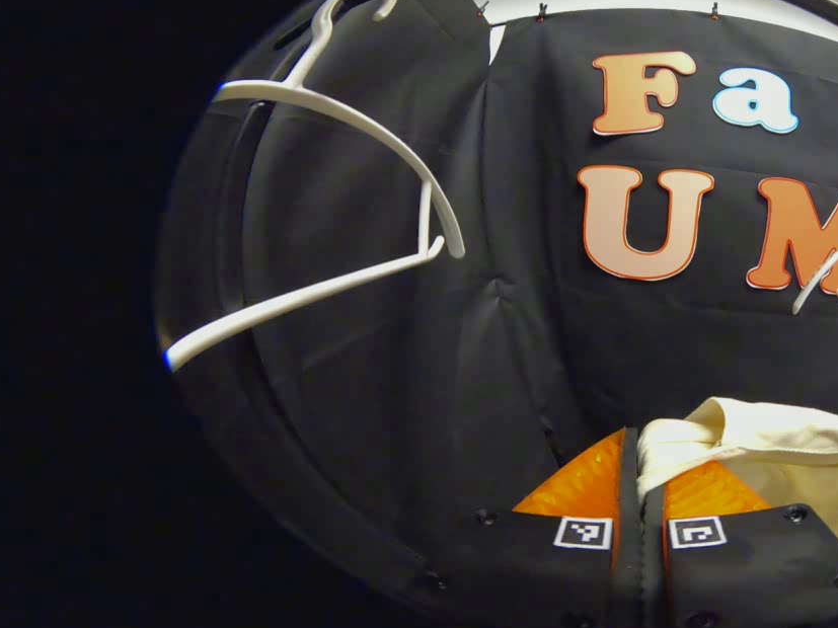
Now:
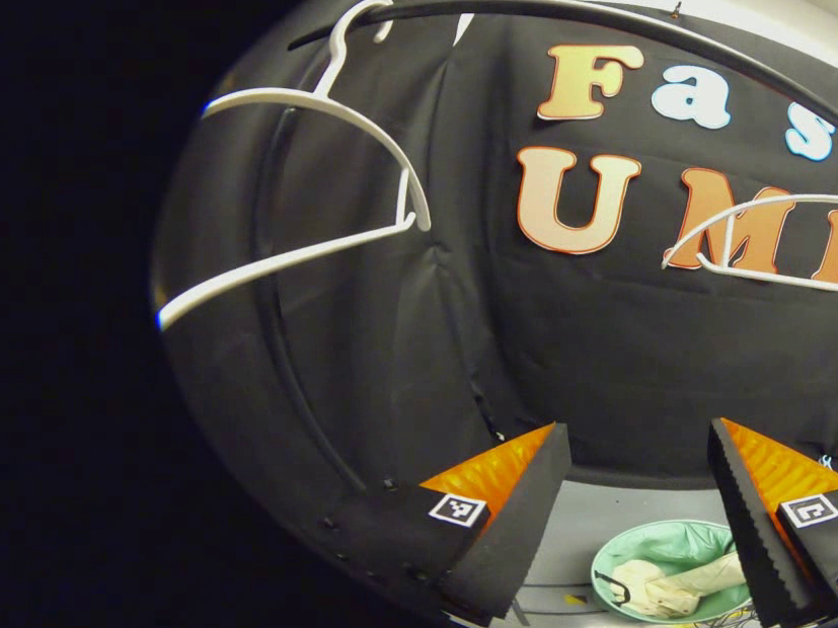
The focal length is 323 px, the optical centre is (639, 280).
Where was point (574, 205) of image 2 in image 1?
[644, 226]
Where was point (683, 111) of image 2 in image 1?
[748, 117]
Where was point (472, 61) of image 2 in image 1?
[513, 79]
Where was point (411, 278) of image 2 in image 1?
[473, 313]
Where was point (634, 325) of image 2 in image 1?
[718, 354]
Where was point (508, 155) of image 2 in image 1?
[566, 176]
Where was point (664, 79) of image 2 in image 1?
[721, 84]
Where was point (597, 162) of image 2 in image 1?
[665, 178]
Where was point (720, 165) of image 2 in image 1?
[796, 173]
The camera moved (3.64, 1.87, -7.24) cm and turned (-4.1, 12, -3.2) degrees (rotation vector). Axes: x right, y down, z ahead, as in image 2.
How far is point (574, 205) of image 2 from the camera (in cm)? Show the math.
Match in image 1: (644, 226)
Lens distortion: too large to triangulate
Depth ≈ 82.8 cm
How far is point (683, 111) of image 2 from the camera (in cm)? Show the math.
Match in image 1: (748, 117)
Lens distortion: too large to triangulate
Depth ≈ 77.7 cm
